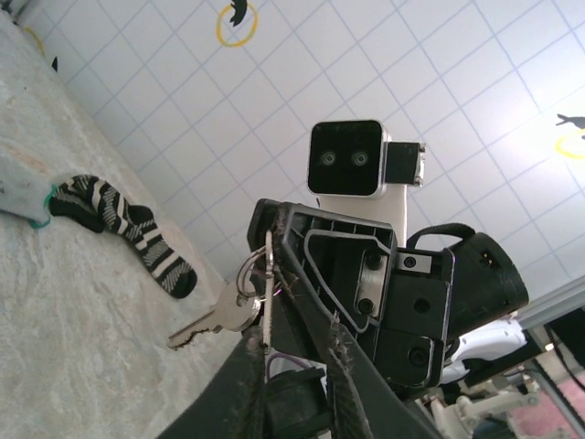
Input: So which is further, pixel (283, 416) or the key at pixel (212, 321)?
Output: pixel (283, 416)
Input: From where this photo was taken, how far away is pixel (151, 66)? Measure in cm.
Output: 66.4 cm
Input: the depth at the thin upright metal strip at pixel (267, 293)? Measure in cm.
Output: 11.0 cm
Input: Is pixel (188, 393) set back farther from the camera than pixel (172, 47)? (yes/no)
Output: no
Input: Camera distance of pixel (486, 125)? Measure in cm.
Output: 61.4 cm
